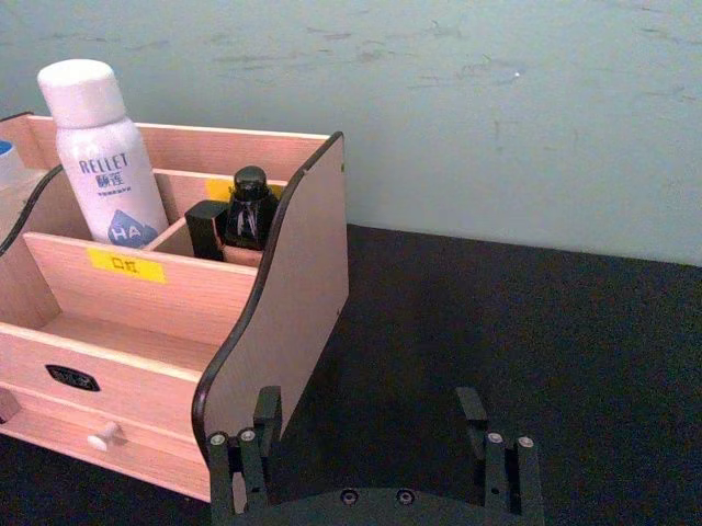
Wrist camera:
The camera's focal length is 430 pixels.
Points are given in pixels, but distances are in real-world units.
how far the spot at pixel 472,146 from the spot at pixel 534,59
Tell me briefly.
Best guess: 3.2 inches.

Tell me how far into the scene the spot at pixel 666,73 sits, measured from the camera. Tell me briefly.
It's about 12.4 inches away.

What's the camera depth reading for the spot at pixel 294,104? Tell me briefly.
Roughly 16.1 inches from the viewpoint.

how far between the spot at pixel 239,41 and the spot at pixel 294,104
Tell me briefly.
Looks like 2.9 inches.

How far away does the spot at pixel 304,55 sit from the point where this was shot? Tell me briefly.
It's about 15.0 inches away.

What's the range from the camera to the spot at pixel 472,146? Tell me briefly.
Maybe 15.1 inches.

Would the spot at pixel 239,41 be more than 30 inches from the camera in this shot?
nope

